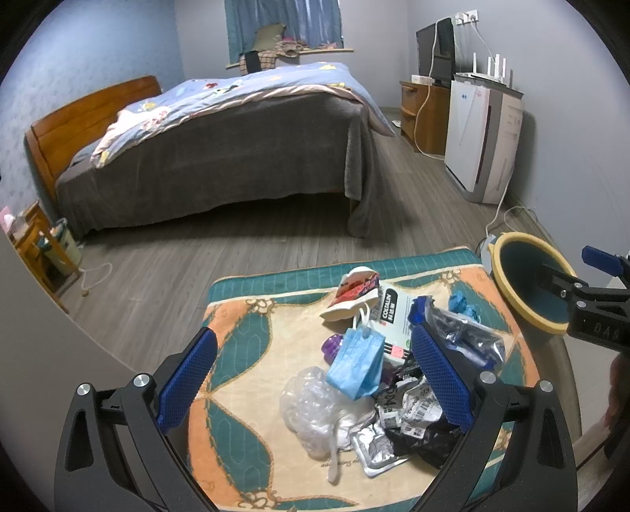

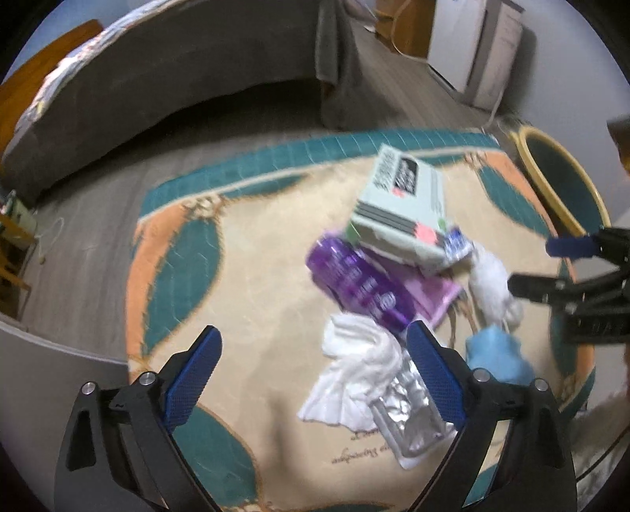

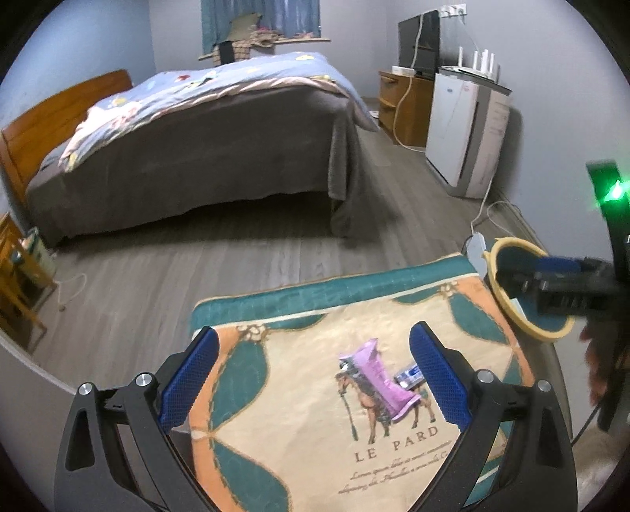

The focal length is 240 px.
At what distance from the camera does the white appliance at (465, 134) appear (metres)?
0.794
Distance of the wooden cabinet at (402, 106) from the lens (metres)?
1.258
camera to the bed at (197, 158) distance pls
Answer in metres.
0.673
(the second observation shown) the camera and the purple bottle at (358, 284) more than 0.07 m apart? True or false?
True.
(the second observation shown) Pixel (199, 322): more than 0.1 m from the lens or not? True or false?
True.
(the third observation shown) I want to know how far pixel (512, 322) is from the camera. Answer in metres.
0.323
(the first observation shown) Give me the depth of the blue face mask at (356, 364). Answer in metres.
0.247
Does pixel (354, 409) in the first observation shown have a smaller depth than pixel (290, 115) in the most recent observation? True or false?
True.
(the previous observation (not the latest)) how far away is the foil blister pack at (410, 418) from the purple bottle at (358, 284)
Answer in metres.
0.107
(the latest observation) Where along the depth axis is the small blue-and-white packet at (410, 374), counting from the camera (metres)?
0.285
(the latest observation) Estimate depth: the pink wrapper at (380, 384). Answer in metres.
0.271
